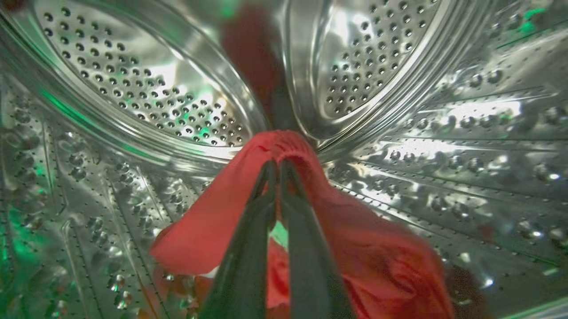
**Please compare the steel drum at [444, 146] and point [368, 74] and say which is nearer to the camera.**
Closer: the steel drum at [444, 146]

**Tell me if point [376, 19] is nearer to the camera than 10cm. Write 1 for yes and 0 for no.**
0

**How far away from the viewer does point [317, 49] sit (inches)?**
Somewhere near 10.8in.

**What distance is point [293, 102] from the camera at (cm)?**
Point [293, 102] sits about 31.4cm away.

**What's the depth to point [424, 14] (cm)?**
Somewhere near 25.5cm.

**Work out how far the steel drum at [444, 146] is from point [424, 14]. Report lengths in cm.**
Looks like 16.2cm.

